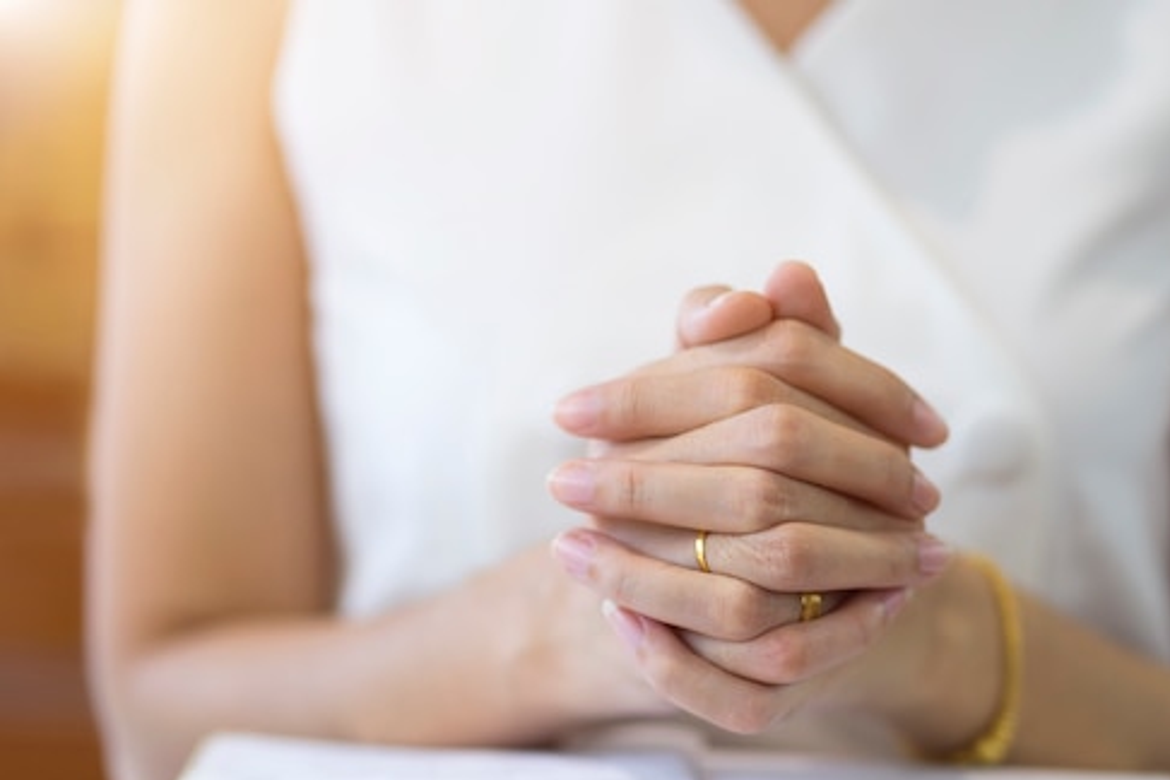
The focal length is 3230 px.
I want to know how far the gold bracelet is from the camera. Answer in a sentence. The depth is 36.6 in.
